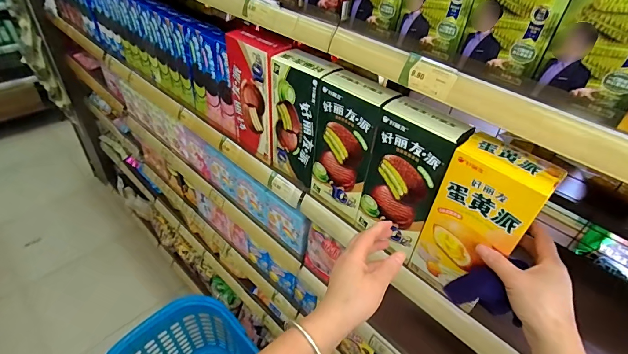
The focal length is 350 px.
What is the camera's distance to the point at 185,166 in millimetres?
1170

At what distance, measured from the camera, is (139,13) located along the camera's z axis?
861mm

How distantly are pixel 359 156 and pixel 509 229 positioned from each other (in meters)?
0.23

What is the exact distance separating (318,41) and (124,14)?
670mm

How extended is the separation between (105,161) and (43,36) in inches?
29.57

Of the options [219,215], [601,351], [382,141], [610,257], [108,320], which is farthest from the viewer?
[108,320]

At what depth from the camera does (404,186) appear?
50.5 centimetres

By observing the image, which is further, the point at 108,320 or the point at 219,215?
the point at 108,320

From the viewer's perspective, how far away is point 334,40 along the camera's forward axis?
52.2 cm

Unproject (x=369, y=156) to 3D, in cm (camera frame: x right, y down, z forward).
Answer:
(8.4, -3.2, 53.1)

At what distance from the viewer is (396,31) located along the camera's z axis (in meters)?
0.47

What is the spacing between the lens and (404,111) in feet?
1.54

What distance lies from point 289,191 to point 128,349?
52.1 centimetres

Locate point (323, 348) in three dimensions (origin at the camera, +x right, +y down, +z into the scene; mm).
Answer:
(10, 181, 371)

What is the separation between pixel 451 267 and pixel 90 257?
2137mm

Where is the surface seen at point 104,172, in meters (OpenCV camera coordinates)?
(-1.234, -0.027, 2.061)

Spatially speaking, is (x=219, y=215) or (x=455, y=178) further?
(x=219, y=215)

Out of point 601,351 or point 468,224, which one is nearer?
point 468,224

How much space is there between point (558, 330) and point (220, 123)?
709 mm

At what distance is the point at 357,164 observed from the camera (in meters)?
0.56

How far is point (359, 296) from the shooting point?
1.266 ft

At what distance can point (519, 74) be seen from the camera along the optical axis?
1.231ft

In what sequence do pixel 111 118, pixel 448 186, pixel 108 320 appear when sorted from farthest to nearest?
pixel 108 320, pixel 111 118, pixel 448 186
